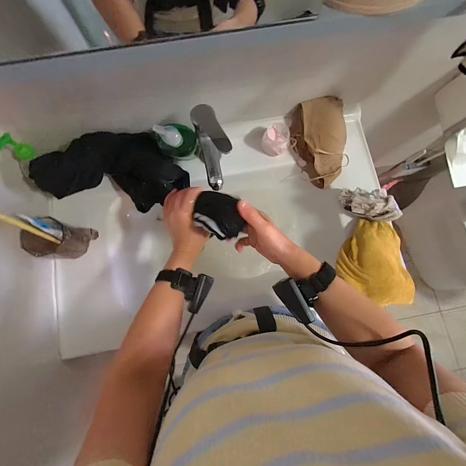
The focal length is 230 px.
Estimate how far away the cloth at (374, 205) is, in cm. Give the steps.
Edge pixels: (341, 204), (398, 205)
Physical span ≈ 13.0 cm
Apparent span = √((398 - 341)² + (205 - 204)²) = 57 px
Depth = focal length · physical span / apparent span = 230 · 13.0 / 57 = 52.5 cm
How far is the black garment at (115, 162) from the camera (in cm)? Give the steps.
Edge pixels: (31, 160), (189, 186)
Physical span ≈ 34.6 cm
Apparent span = √((189 - 31)² + (186 - 160)²) = 160 px
Depth = focal length · physical span / apparent span = 230 · 34.6 / 160 = 49.7 cm
